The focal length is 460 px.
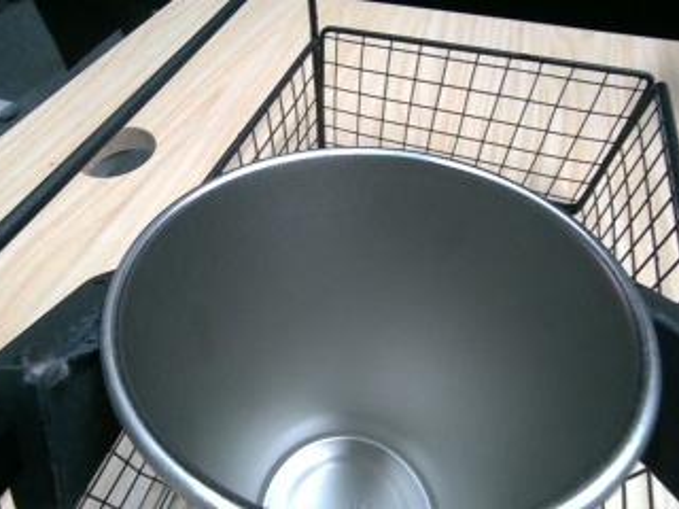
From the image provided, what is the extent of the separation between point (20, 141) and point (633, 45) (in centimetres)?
45.1

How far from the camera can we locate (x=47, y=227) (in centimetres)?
24.5

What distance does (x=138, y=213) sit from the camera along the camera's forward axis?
0.25 metres

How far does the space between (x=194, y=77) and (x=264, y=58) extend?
57 millimetres

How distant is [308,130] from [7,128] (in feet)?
5.08

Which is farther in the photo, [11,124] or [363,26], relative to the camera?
[11,124]

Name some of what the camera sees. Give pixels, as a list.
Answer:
- steel cup (374, 319)
- basket (501, 117)

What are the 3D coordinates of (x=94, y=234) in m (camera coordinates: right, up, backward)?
(-0.133, 0.011, -0.242)

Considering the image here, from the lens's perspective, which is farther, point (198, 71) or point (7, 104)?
point (7, 104)

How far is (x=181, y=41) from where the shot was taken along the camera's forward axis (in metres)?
0.38

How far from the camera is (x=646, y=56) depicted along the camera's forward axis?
35.4 centimetres

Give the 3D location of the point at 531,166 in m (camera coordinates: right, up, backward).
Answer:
(0.108, 0.050, -0.265)

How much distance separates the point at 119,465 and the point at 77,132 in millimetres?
228

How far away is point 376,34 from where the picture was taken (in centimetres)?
22.0

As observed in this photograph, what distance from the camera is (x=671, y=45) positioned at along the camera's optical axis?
1.189 feet

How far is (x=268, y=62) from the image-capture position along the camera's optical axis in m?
0.35

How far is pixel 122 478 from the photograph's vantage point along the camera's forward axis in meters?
0.17

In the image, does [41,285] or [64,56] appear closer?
[41,285]
